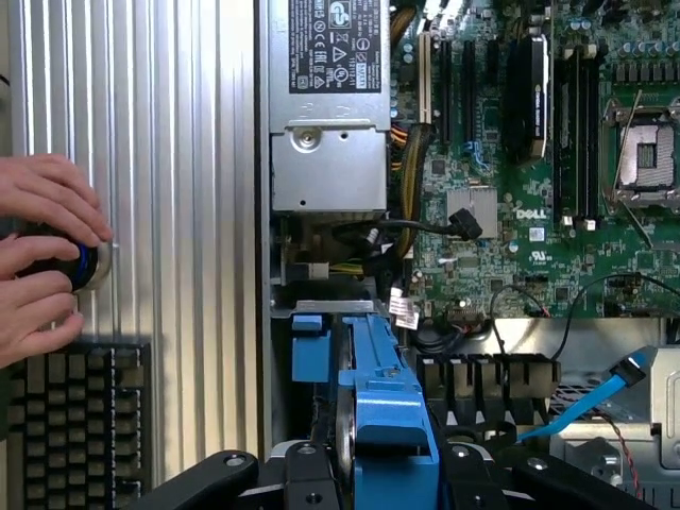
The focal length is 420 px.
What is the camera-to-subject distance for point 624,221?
37.1 cm

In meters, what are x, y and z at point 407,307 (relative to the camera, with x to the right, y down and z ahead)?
(0.052, 0.036, 0.320)

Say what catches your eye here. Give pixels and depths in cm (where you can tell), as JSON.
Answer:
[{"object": "keyboard", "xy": [74, 425], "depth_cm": 37.3}, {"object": "blue-ringed knob", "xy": [86, 267], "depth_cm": 37.9}, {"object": "silver power supply", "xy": [327, 159], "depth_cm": 23.1}, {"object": "disk", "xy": [387, 414]}, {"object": "ridged worktop", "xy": [181, 159], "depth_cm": 40.3}, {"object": "motherboard", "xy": [510, 211], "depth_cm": 37.4}]

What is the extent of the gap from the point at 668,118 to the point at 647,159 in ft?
0.131

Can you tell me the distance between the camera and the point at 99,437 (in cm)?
37.3

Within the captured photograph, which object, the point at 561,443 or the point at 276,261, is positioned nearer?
the point at 276,261

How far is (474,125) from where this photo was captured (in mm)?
369

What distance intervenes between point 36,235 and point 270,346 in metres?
0.256

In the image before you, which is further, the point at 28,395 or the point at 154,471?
the point at 154,471

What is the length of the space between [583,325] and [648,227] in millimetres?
104

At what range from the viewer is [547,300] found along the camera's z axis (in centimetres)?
37.5

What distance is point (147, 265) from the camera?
1.331 ft

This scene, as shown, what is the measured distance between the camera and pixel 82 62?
15.88 inches

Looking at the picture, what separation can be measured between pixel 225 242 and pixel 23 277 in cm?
16.3

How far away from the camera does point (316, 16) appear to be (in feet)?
0.744

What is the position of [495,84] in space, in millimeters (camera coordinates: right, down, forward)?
(140, -157, 371)

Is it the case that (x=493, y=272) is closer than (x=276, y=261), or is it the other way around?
(x=276, y=261)

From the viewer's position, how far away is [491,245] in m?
0.375
